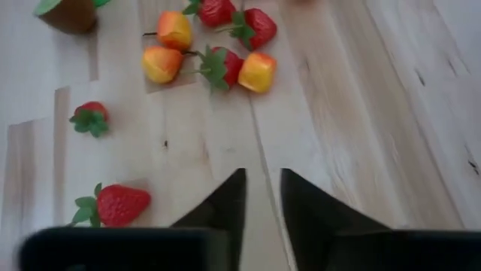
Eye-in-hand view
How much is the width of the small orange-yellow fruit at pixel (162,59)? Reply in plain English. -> The small orange-yellow fruit at pixel (162,59): about 3 centimeters.
